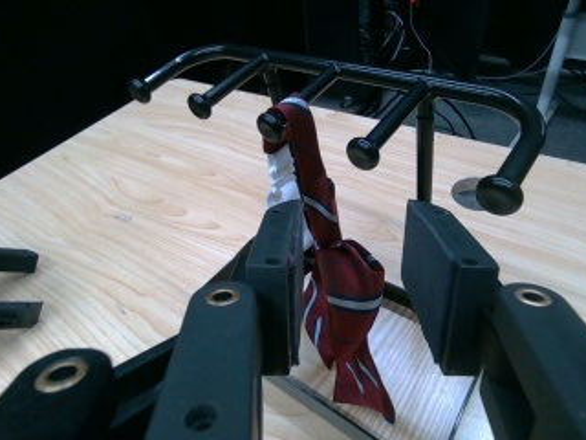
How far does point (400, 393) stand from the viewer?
0.247m

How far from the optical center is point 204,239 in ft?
1.298

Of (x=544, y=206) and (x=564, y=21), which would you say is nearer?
(x=544, y=206)

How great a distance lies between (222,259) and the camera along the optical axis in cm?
37.2

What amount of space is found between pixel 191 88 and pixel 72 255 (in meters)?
0.352

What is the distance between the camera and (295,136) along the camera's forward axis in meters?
0.170

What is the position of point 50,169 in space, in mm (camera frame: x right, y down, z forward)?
(-319, -67, 547)

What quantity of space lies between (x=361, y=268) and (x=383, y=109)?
5.401 feet

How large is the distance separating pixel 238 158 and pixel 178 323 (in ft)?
0.734

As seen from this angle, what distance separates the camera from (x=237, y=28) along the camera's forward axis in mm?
1506

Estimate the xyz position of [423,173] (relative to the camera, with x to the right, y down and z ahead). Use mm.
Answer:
(64, -23, 190)

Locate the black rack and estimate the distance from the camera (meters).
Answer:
[447,90], 0.155 meters

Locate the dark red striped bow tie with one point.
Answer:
(337, 294)

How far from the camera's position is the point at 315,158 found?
0.179 metres

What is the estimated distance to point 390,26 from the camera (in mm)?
1725

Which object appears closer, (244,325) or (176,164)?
(244,325)

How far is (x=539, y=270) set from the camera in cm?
29.9

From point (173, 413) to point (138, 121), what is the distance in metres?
0.617

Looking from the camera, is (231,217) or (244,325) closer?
(244,325)
